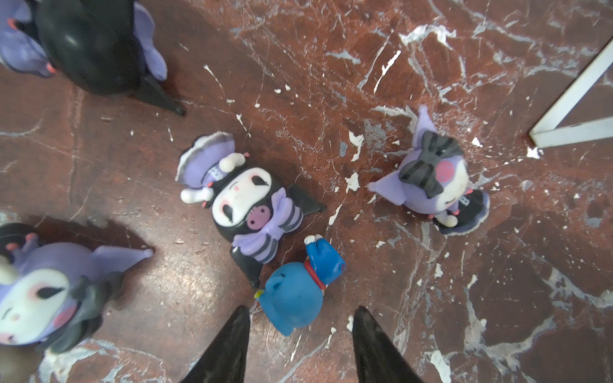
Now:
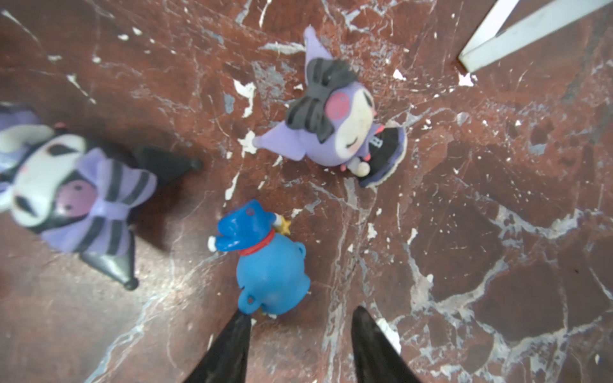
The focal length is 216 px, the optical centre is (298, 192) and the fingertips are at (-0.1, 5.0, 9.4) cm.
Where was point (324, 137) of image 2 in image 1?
[433, 194]
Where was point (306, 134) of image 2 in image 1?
[414, 188]
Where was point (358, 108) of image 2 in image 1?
[459, 175]
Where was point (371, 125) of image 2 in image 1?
[465, 188]
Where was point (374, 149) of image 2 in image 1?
[462, 206]
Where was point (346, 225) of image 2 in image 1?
[418, 262]
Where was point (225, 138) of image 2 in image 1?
[336, 175]
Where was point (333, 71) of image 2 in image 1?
[448, 146]
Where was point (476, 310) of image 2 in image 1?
[522, 361]
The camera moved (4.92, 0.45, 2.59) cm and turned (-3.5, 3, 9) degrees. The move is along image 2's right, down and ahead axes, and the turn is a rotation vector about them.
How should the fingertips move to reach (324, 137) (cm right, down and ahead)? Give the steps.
In image 1: (433, 194)
Lens distortion: small
With the camera's turn undone = (433, 194) rotated by (3.5, -3, -9) degrees = (416, 161)
Disparity in x = 416 - 324 = 92 px
Pixels from centre = 416 - 298 = 118 px
Depth = (focal length · move right - pixels from centre · move ahead) / disparity = (216 · 4.92 - 118 · 2.59) / 92 = (1062.72 - 305.62) / 92 = 757.1 / 92 = 8.2 cm
Right of the camera = (x - centre x) · depth / focal length = (324 - 298) · 8.2 / 216 = 1.0 cm
Down from the camera = (y - centre y) · depth / focal length = (137 - 192) · 8.2 / 216 = -2.1 cm
From the fingertips = (right, down, depth) - fingertips = (1.0, -2.1, 8.2) - (-0.1, 5.0, 9.4) = (1.1, -7.1, -1.2) cm
Between the fingers? no
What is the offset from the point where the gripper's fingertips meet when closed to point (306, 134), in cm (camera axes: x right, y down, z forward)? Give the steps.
In image 1: (414, 188)
Lens distortion: small
With the camera's turn undone = (414, 188) rotated by (3.5, -3, -9) degrees = (397, 158)
Disparity in x = 397 - 306 = 91 px
Pixels from centre = 397 - 298 = 99 px
Depth = (focal length · move right - pixels from centre · move ahead) / disparity = (216 · 4.92 - 99 · 2.59) / 91 = (1062.72 - 256.41) / 91 = 806.31 / 91 = 8.9 cm
Right of the camera ≈ 0.3 cm
Down from the camera ≈ -2.2 cm
From the fingertips = (right, down, depth) - fingertips = (0.3, -2.2, 8.9) - (-0.1, 5.0, 9.4) = (0.4, -7.2, -0.5) cm
Between the fingers? no
